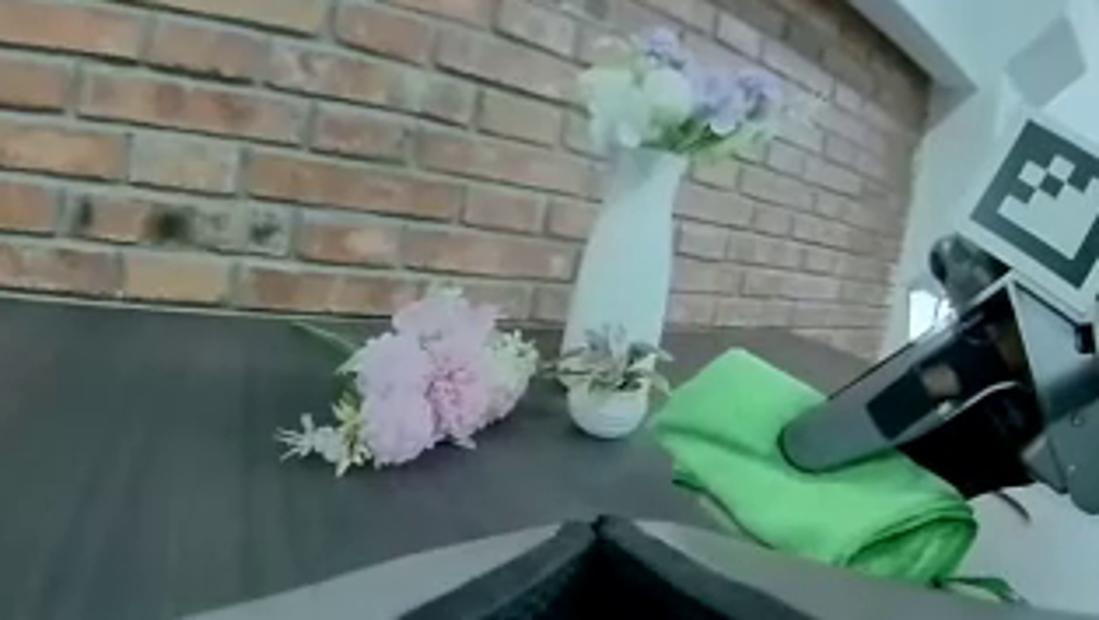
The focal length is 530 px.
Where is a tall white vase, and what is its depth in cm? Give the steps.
Pixel: (635, 236)
Edge pixels: (587, 242), (669, 259)
Apparent size = sqrt((669 - 587)^2 + (259 - 242)^2) = 84 px
Physical size: about 7.9 cm
Distance from the camera = focal length * physical size / apparent size = 530 * 7.9 / 84 = 49.8 cm
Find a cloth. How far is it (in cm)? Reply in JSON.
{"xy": [883, 516], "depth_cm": 20.6}
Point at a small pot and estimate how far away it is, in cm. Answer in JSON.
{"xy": [603, 411], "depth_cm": 38.8}
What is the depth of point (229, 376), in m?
0.367
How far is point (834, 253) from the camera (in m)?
1.087
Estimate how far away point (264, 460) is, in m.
0.276
